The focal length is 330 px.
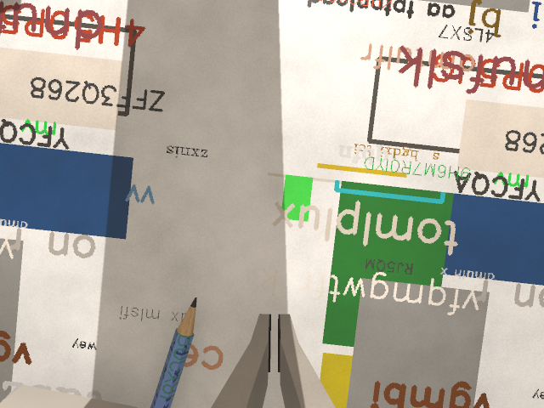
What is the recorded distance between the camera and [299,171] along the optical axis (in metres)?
0.168

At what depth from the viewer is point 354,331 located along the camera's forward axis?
0.563 feet

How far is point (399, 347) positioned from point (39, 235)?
0.643 feet

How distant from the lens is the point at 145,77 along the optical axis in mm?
167

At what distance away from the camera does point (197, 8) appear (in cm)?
16.5

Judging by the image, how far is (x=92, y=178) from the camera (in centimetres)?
16.9

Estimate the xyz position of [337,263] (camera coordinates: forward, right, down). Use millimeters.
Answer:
(170, 34, 31)

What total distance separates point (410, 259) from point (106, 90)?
0.178m

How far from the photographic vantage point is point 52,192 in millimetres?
169

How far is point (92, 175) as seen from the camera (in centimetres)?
16.9

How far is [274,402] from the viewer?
0.568ft

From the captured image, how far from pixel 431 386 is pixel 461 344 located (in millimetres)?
27

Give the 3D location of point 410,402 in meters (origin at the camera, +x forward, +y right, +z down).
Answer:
(0.173, 0.073, 0.105)

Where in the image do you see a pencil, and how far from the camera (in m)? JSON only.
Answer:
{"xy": [175, 360], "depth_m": 0.163}

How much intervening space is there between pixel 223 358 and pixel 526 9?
23.6 cm
